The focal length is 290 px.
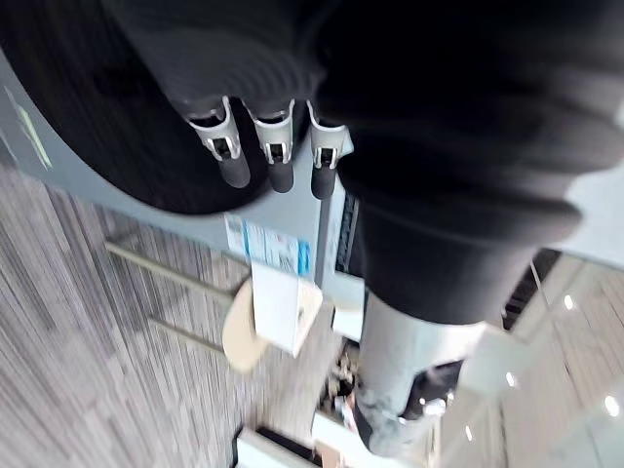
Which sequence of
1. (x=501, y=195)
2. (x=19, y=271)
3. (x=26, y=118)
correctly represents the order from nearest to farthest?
(x=501, y=195), (x=26, y=118), (x=19, y=271)

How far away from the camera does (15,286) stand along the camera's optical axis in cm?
69.0

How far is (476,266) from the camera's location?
62 millimetres

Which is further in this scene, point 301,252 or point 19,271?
point 19,271

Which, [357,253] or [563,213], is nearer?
[563,213]

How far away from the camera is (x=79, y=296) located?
0.83m

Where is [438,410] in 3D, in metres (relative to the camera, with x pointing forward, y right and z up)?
(0.095, 0.038, -0.054)

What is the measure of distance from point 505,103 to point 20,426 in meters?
1.21

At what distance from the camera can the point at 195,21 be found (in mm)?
52

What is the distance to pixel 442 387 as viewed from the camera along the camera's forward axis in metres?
0.09

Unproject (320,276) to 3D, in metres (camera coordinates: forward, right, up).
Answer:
(0.398, 0.001, -0.044)

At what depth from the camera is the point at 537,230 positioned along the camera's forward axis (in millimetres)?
54

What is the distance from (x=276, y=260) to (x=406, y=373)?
347mm

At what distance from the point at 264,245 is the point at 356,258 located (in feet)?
0.45

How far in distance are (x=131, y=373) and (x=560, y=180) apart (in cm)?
132.0

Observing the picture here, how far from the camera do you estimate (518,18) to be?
0.04 m

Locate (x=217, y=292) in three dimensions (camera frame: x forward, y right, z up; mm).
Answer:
(829, -285, -135)

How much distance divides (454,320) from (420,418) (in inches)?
1.74

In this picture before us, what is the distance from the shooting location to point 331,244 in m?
0.36

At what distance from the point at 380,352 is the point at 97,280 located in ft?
3.35

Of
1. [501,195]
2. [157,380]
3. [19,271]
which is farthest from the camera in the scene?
[157,380]

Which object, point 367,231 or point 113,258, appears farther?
point 113,258

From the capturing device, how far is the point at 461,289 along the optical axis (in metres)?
0.07
